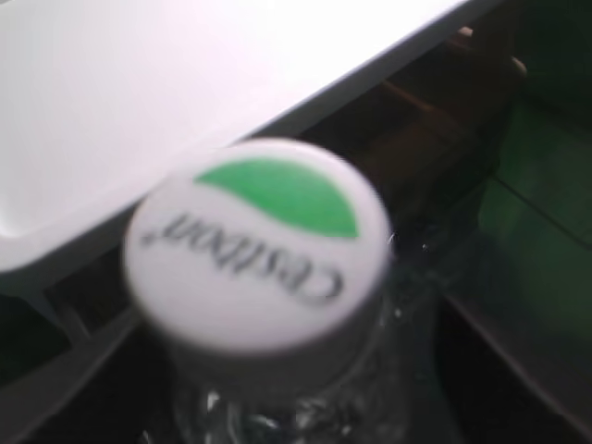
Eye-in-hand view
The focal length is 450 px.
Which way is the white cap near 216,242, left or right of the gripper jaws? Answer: left
